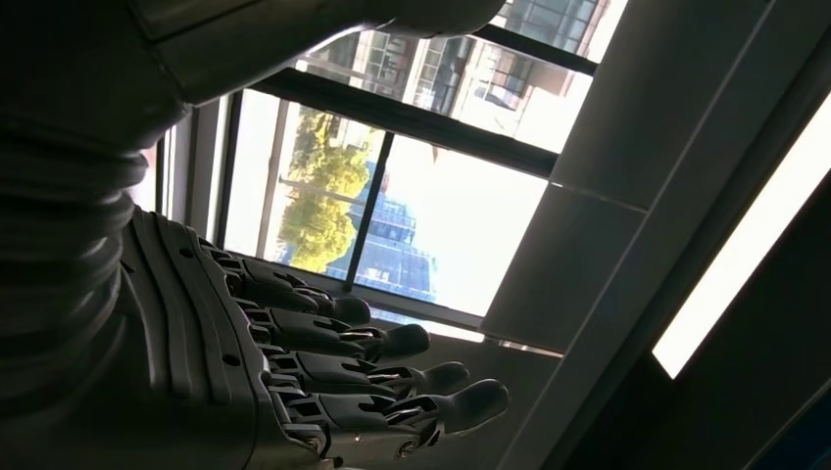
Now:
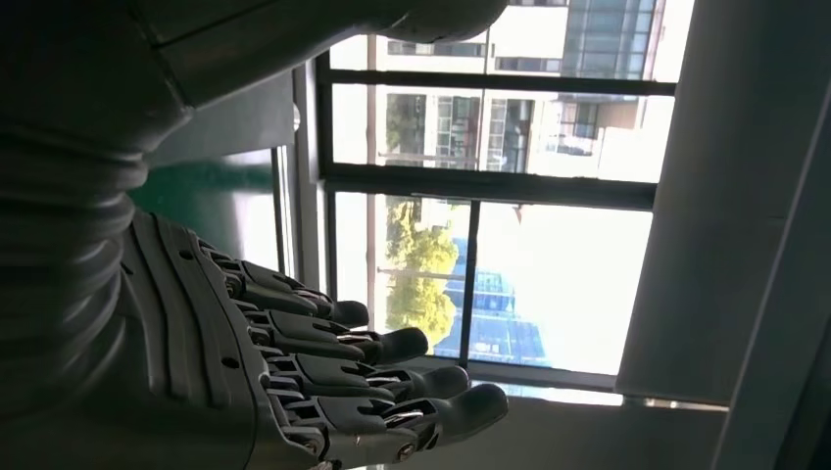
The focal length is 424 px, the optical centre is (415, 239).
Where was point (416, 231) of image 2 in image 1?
[330, 146]
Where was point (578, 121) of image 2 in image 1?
[512, 74]
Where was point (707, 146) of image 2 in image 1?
[610, 132]
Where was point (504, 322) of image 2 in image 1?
[399, 253]
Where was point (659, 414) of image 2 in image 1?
[511, 354]
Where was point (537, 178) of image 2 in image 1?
[458, 125]
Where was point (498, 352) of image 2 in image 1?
[387, 279]
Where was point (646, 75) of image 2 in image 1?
[582, 46]
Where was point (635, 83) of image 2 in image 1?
[567, 55]
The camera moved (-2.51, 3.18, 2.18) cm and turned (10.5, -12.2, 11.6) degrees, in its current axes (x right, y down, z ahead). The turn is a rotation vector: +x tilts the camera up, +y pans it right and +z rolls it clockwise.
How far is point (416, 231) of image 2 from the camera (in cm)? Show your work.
Same point in image 1: (330, 146)
Lens distortion: small
Without the rotation = (330, 146) rotated by (-10.5, 12.2, -11.6) degrees = (413, 235)
Disparity in y = 235 − 231 = 4 px, too small to triangulate
Depth ≈ 264.8 cm
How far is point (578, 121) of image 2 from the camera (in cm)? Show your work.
Same point in image 1: (512, 74)
Lens distortion: small
Without the rotation = (512, 74) rotated by (-10.5, 12.2, -11.6) degrees = (575, 126)
Disparity in y = 126 − 121 = 5 px, too small to triangulate
Depth ≈ 232.9 cm
